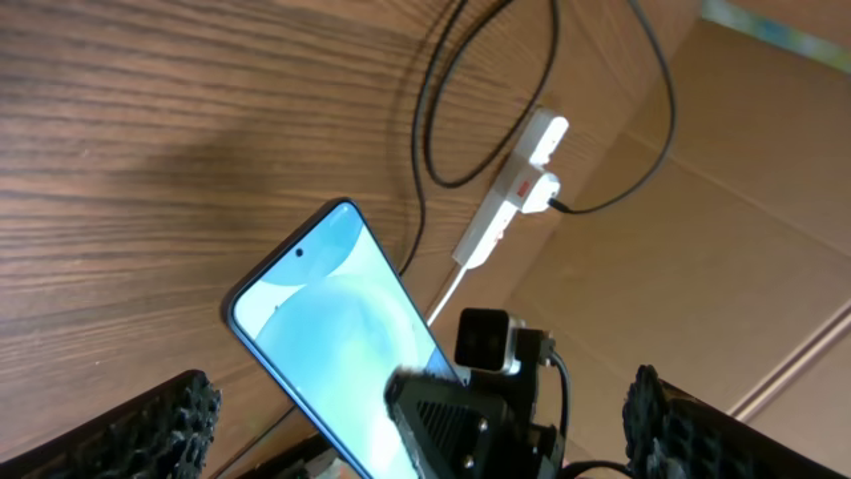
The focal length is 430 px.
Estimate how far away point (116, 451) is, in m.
0.066
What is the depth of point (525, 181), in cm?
45.8
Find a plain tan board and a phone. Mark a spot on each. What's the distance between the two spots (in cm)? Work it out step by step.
Plain tan board: at (763, 140), depth: about 66.7 cm
Phone: at (323, 318), depth: about 18.1 cm
Difference in the image plane: about 59.9 cm
Depth difference = 66.7 - 18.1 = 48.6 cm
Straight-line distance = sqrt(difference in the image plane^2 + depth difference^2) = sqrt(59.9^2 + 48.6^2) = 77.1 cm
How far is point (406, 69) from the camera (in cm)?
28.1
